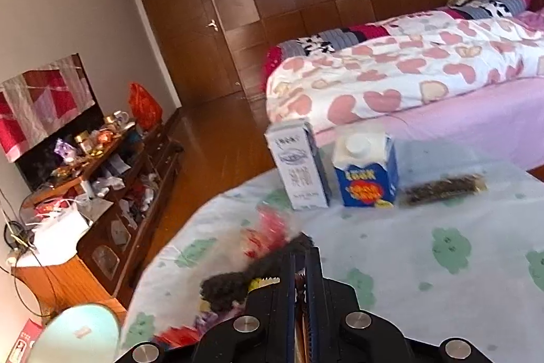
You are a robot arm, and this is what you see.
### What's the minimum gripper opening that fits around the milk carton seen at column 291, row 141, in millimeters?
60 millimeters

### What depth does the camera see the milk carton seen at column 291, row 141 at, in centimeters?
42.1 centimeters

